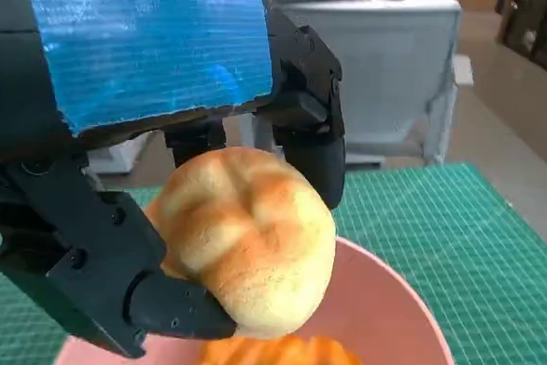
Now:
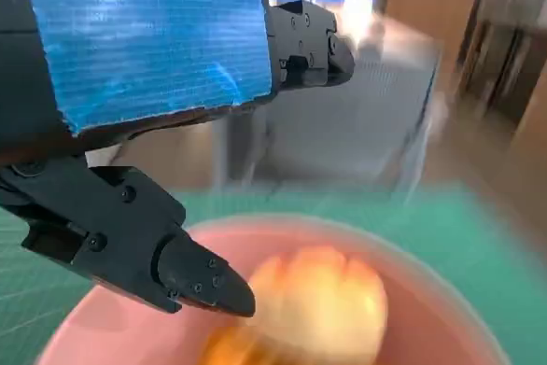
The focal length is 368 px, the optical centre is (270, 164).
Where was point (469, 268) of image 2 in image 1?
[466, 250]
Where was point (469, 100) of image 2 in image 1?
[508, 51]
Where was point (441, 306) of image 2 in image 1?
[405, 302]
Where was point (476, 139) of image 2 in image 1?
[513, 94]
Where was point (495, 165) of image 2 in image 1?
[533, 121]
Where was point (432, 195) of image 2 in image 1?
[437, 174]
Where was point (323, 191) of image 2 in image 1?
hidden
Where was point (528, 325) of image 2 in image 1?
[516, 306]
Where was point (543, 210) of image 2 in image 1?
out of view
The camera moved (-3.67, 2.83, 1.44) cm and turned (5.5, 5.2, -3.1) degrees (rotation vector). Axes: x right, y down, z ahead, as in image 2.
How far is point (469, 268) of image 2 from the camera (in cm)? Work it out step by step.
Same point in image 1: (466, 250)
Lens distortion: small
Corrected for the turn = (466, 250) rotated by (-5.5, -5.2, 3.1) degrees = (424, 293)
Parallax in x = 424 - 469 = -45 px
Pixels from centre = 424 - 270 = 154 px
Depth = (focal length * move right - pixels from centre * move ahead) / parallax = (368 * (-3.67) - 154 * 1.44) / (-45) = (-1350.56 - 221.76) / (-45) = -1572.32 / (-45) = 34.9 cm
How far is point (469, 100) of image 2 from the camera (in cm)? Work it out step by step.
Same point in image 1: (508, 51)
Lens distortion: small
Corrected for the turn = (508, 51) rotated by (-5.5, -5.2, 3.1) degrees = (463, 105)
Parallax in x = 463 - 469 = -6 px, too small to triangulate
Estimated depth ≈ 294.5 cm
